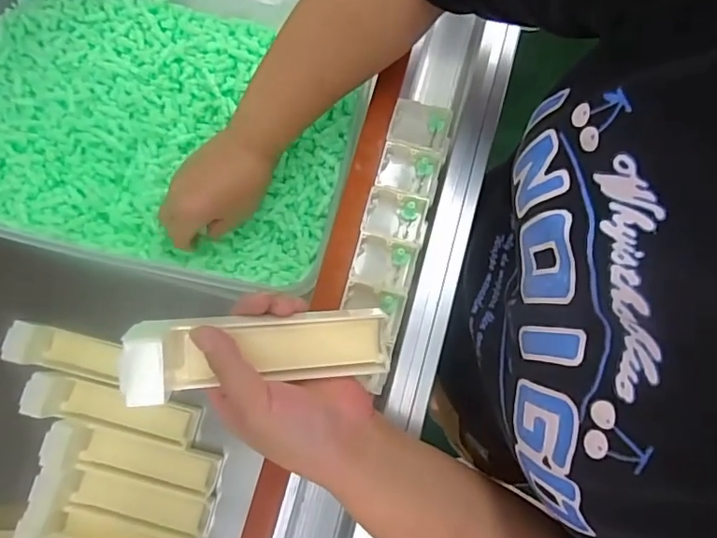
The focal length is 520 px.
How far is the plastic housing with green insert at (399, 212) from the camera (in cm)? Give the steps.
Edge pixels: (366, 208), (426, 224)
Real size: about 4.6 cm
Size in the image = sqrt((426 - 366)^2 + (224 - 208)^2) = 62 px
Distance = focal length * real size / size in the image = 520 * 4.6 / 62 = 38.6 cm
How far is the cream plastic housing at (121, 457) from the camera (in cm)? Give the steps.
Edge pixels: (50, 430), (218, 477)
Real size: about 15.1 cm
Size in the image = sqrt((218 - 50)^2 + (477 - 430)^2) = 174 px
Distance = focal length * real size / size in the image = 520 * 15.1 / 174 = 45.1 cm
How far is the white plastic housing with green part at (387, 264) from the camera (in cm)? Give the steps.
Edge pixels: (355, 254), (413, 271)
Real size: about 4.3 cm
Size in the image = sqrt((413 - 355)^2 + (271 - 254)^2) = 60 px
Distance = focal length * real size / size in the image = 520 * 4.3 / 60 = 37.3 cm
